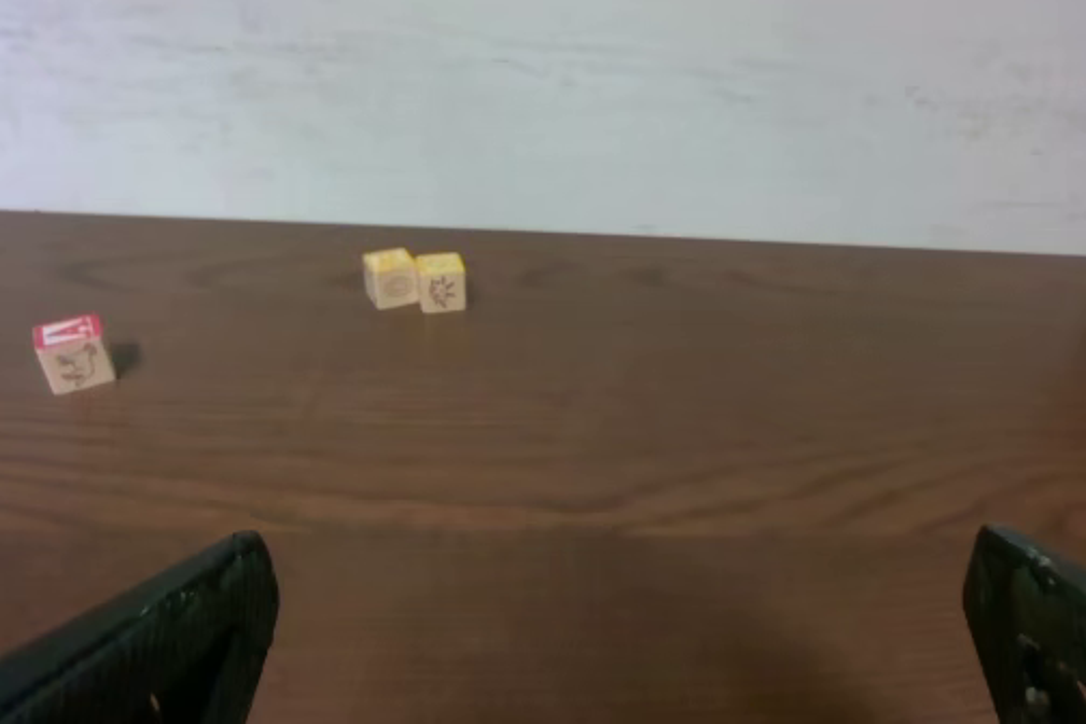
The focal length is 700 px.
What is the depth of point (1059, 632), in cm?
7.6
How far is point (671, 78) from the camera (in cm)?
54.4
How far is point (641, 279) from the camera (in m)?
0.537
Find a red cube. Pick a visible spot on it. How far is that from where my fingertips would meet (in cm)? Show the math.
Where the fingertips would meet: pixel (604, 590), depth ≈ 9.5 cm
Red cube: pixel (72, 354), depth ≈ 37.1 cm
Forward = object depth − fingertip depth = 37.1 − 9.5 = 27.6 cm
Right of the fingertips ≈ -28.5 cm
Down from the fingertips ≈ -2.4 cm
Distance = √(forward² + right² + down²) = √(27.6² + (-28.5)² + (-2.4)²) = 39.7 cm
